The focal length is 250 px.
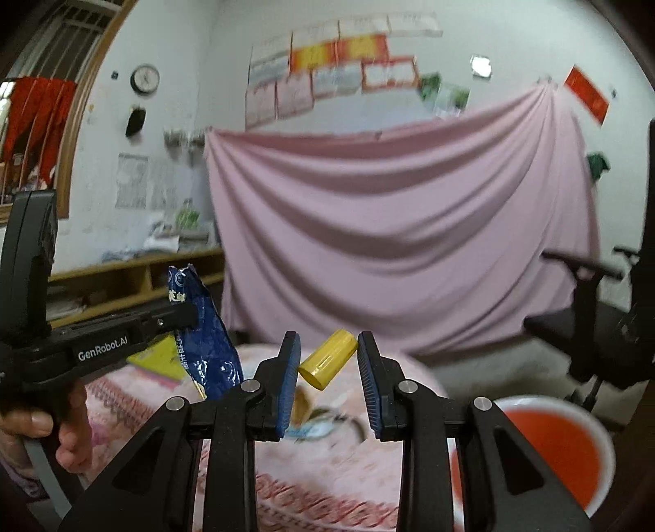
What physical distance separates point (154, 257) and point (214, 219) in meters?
0.49

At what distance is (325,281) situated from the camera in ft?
3.46

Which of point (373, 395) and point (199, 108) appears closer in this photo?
point (373, 395)

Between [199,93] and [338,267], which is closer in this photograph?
[338,267]

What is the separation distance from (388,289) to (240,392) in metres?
0.97

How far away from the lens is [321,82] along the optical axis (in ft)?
3.33

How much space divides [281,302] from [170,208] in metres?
0.84

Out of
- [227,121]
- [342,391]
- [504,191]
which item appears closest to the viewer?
[342,391]

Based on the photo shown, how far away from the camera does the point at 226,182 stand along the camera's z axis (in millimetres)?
1138

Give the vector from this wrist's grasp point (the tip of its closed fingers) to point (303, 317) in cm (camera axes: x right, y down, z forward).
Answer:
(-9.4, 16.1, 98.3)

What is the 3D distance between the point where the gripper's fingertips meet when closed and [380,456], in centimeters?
17.9

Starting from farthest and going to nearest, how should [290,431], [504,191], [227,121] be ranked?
1. [227,121]
2. [504,191]
3. [290,431]

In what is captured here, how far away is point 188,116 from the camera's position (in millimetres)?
1215

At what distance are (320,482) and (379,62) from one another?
1.47m

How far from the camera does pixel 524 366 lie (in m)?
0.90

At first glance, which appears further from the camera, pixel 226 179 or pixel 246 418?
pixel 226 179

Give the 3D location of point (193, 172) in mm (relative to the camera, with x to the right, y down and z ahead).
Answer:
(-824, -630, 1332)

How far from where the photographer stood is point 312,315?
1102 millimetres

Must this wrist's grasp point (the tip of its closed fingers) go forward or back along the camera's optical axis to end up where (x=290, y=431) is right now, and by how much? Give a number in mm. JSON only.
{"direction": "forward", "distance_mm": 116}

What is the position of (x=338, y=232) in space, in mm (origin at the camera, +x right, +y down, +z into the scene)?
(58, -166, 1025)

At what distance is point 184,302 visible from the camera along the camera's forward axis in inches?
6.67

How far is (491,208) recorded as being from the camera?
0.84 meters

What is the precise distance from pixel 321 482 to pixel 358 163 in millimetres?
1048

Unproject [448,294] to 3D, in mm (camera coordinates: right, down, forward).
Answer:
(499, 84, 924)

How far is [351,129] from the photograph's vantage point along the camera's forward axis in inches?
40.06

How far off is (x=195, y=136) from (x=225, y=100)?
1.004 feet

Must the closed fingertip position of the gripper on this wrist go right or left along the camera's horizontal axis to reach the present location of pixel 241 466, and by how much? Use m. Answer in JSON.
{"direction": "left", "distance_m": 0.021}
